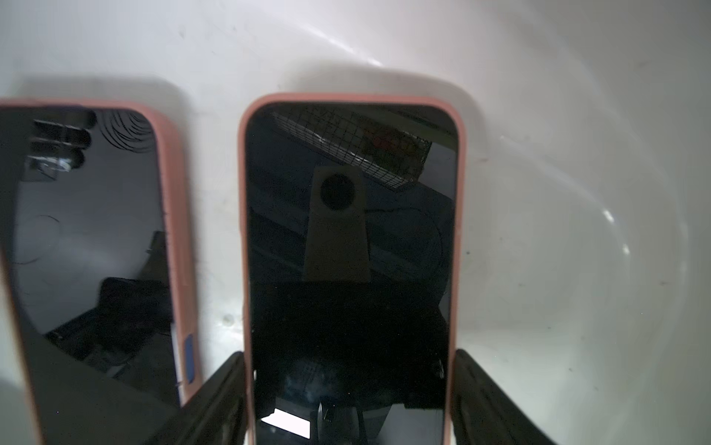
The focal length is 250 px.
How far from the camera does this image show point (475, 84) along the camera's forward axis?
0.088 meters

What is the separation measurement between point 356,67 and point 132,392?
0.517ft

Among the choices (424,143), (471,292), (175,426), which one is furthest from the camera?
(471,292)

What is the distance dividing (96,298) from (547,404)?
0.200 metres

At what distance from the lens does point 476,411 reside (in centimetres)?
7.6

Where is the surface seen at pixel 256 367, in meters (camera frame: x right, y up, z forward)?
(-0.032, -0.047, 0.086)

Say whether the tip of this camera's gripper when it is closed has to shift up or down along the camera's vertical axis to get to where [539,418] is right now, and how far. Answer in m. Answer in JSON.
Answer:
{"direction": "down", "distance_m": 0.033}

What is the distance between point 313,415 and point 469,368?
0.182ft

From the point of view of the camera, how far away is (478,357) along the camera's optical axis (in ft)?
0.366

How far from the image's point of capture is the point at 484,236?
0.333 feet

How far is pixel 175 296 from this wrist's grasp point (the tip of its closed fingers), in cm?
7.4

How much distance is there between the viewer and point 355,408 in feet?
0.283

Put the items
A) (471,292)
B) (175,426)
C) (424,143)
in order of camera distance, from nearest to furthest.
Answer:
(175,426) < (424,143) < (471,292)

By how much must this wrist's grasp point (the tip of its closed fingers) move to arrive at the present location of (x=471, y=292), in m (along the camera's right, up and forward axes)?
(0.052, 0.022, 0.011)

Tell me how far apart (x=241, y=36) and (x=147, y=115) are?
0.136ft

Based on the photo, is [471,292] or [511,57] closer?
[511,57]

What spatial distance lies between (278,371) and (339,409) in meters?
0.024

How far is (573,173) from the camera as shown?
0.308 ft

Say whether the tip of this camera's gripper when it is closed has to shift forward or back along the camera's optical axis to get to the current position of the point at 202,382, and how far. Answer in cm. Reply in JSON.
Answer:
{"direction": "forward", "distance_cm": 2.1}

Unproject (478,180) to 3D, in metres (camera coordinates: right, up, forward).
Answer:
(0.050, 0.015, 0.096)

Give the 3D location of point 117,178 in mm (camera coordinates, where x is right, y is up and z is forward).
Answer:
(-86, 15, 92)

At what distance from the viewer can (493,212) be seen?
0.099 meters

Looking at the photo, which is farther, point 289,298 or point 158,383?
point 158,383

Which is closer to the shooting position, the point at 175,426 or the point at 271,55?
the point at 175,426

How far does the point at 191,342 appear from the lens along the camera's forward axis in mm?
110

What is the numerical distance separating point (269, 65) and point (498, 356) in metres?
0.145

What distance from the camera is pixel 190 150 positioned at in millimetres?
95
